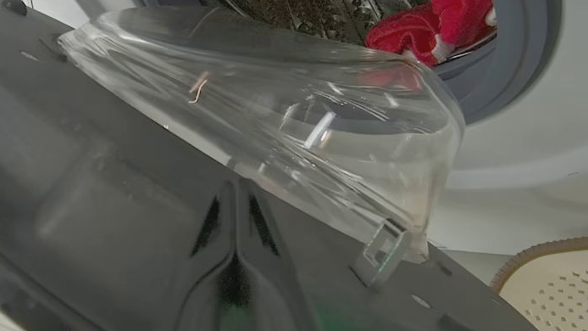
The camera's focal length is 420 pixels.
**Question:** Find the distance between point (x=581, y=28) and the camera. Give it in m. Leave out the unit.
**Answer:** 0.228

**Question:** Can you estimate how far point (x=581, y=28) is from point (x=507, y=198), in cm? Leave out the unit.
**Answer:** 23.4

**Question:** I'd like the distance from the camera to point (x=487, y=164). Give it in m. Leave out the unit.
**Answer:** 0.397

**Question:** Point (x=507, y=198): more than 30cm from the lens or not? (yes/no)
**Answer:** yes

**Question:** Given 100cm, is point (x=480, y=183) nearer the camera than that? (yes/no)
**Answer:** yes

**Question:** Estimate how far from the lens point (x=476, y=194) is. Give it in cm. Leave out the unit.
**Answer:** 45.3

